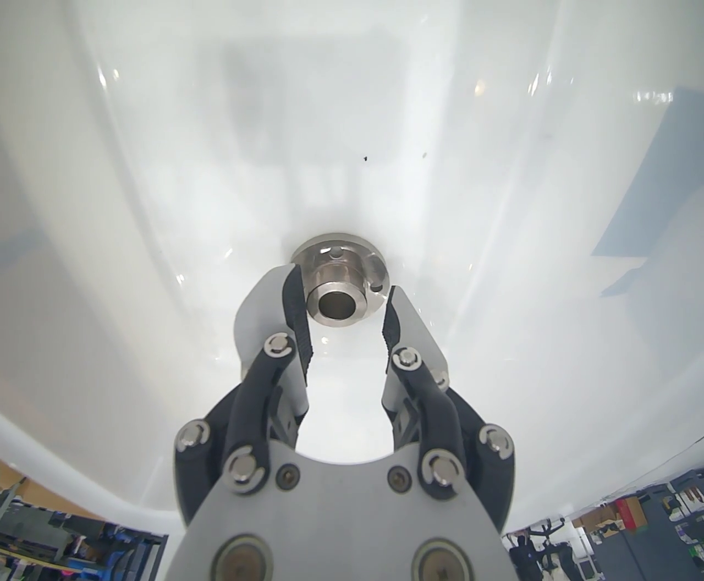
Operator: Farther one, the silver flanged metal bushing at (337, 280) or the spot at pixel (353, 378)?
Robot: The spot at pixel (353, 378)
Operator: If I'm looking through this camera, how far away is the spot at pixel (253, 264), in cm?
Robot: 14.2 cm
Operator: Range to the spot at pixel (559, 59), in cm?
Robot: 8.9 cm
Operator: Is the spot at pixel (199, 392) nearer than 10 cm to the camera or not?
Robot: No
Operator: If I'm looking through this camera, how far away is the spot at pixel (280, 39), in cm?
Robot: 8.7 cm
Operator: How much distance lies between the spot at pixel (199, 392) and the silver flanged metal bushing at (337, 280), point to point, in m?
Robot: 0.174 m
